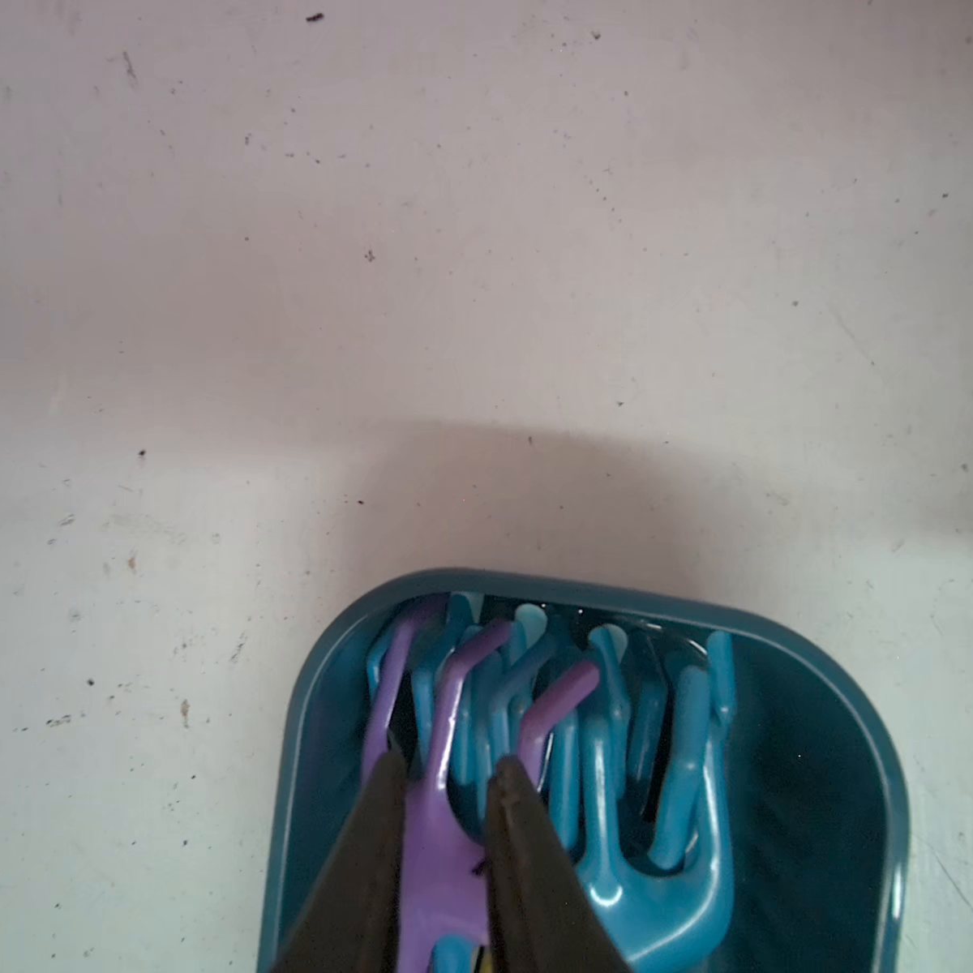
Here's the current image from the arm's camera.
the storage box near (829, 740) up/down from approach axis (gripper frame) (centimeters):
4.3 down
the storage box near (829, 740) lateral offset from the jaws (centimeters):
10.9 right
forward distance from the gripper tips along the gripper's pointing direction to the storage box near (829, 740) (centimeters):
4.3
